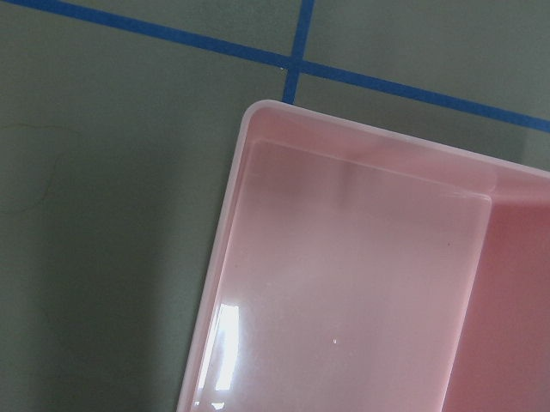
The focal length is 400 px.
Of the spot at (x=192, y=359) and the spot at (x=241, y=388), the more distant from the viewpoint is the spot at (x=241, y=388).
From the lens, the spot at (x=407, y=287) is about 13.7 in away.
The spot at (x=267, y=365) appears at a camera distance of 13.3 in.
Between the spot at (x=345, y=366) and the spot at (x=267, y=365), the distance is 2.7 in.
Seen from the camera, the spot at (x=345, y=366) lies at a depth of 13.6 in.
